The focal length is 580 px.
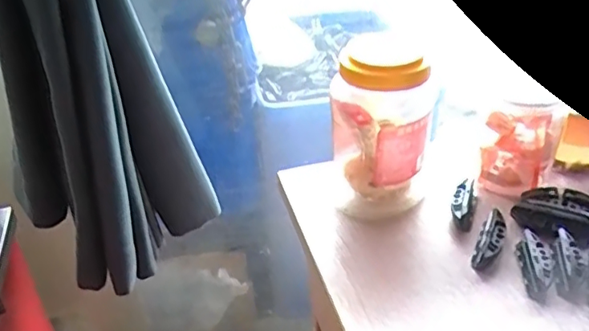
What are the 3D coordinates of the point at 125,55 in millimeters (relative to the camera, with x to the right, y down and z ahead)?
(-165, -108, 561)

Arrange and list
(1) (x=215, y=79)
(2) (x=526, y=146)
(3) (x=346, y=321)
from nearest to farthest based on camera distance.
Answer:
(3) (x=346, y=321) → (2) (x=526, y=146) → (1) (x=215, y=79)

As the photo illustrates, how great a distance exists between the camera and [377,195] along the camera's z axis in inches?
23.13

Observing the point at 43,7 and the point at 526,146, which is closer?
the point at 43,7

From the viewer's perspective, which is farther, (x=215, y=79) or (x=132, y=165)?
(x=215, y=79)

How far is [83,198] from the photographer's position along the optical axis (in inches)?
22.80

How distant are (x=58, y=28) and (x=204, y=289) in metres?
0.886

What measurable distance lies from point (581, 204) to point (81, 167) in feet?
1.639

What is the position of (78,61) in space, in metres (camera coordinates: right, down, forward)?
(-0.195, -0.094, 0.519)

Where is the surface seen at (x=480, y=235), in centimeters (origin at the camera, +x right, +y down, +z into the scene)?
(18.1, 6.8, 56.1)

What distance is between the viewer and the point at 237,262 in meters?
1.266

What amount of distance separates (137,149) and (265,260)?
0.721m

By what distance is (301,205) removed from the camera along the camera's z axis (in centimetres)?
59.3

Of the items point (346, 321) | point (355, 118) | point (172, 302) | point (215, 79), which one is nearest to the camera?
point (346, 321)

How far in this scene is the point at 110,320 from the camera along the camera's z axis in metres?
1.255

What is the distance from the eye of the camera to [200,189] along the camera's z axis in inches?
27.22

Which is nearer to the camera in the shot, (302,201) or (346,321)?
(346,321)

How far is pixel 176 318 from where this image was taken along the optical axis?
4.303 feet

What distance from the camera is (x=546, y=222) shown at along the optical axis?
548 millimetres

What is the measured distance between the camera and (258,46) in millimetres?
1371

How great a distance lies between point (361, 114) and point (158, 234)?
1.017 ft

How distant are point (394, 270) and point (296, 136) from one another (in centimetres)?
69.9

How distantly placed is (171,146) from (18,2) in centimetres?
20.2
